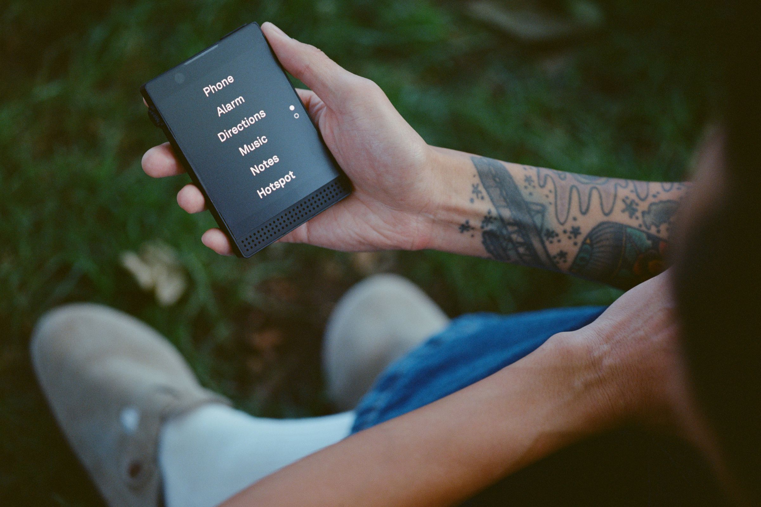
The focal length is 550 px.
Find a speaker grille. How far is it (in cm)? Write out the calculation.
Position in the image: (294, 216)
Edges: (240, 250), (348, 182)
Apparent size = √((348 - 240)² + (250 - 182)²) = 128 px
True size ≈ 6.9 cm
Distance from the camera = focal length · true size / apparent size = 550 · 6.9 / 128 = 29.6 cm
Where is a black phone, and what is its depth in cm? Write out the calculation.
Position in the image: (245, 139)
Edges: (195, 54), (295, 226)
Apparent size = √((295 - 195)² + (226 - 54)²) = 199 px
True size ≈ 10.4 cm
Distance from the camera = focal length · true size / apparent size = 550 · 10.4 / 199 = 28.7 cm
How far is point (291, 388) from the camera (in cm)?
40.7
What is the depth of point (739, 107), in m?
0.139
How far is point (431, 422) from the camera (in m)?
0.213
